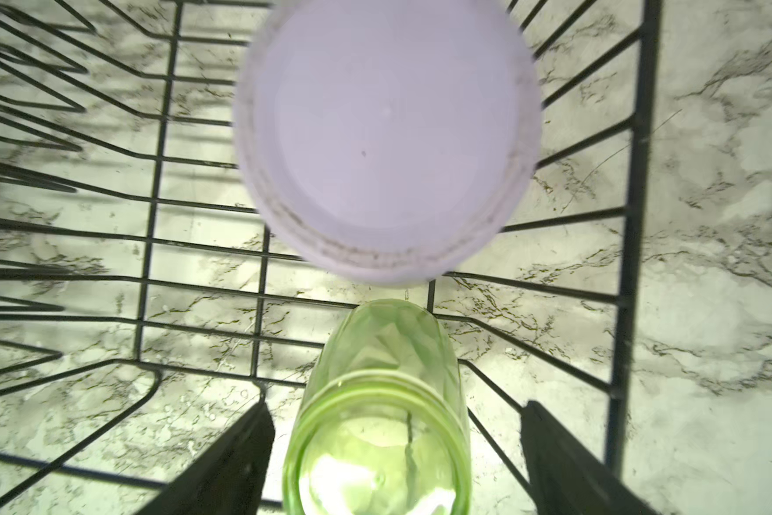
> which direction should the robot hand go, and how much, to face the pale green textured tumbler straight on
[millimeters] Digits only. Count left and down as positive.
[4, 10]
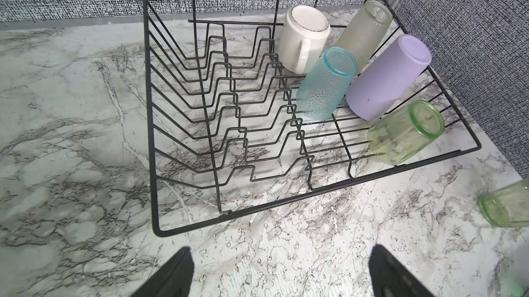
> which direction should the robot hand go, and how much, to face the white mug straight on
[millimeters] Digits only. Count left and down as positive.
[-51, -92]
